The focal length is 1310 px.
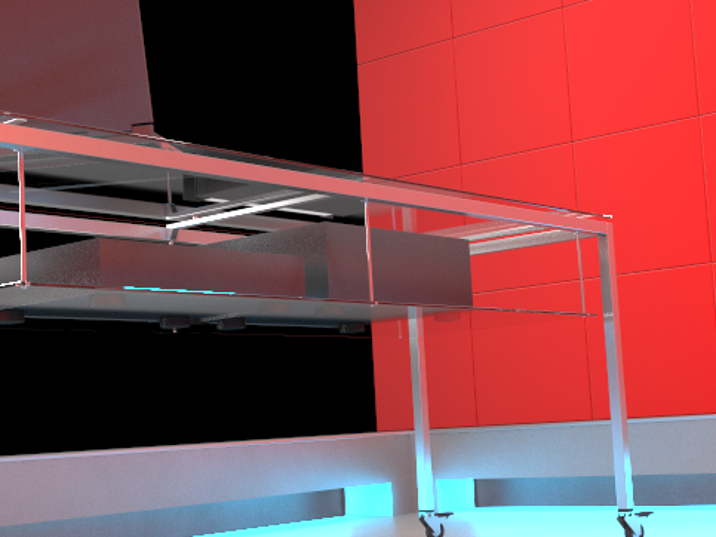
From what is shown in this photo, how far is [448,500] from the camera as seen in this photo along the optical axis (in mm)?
4072

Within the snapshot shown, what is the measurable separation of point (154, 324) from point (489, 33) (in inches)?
117

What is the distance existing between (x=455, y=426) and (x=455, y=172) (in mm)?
972

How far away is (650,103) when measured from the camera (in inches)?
178

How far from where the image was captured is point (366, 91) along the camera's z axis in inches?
212

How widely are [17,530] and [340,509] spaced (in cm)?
119

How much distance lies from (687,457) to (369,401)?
6.31ft

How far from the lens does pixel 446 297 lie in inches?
101

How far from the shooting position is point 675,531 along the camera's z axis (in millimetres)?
2934

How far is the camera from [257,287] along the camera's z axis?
85.4 inches

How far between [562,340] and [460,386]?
488 millimetres

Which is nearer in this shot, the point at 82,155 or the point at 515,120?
the point at 82,155

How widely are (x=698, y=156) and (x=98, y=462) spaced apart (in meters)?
2.30

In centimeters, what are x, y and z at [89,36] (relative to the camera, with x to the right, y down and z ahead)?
(-38, -33, 187)

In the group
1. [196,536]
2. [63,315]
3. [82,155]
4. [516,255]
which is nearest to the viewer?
[82,155]

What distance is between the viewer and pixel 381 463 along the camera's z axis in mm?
4006

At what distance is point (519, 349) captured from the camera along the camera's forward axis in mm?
4817

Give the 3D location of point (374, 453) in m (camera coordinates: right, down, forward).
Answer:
(0.05, 0.56, 3.98)

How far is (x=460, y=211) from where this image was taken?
236 cm

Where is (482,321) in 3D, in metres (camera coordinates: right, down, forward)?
(0.25, 0.11, 2.67)

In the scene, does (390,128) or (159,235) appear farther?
(390,128)

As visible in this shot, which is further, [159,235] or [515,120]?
[515,120]

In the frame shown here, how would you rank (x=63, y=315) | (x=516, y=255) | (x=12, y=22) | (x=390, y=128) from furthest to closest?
(x=390, y=128), (x=516, y=255), (x=63, y=315), (x=12, y=22)
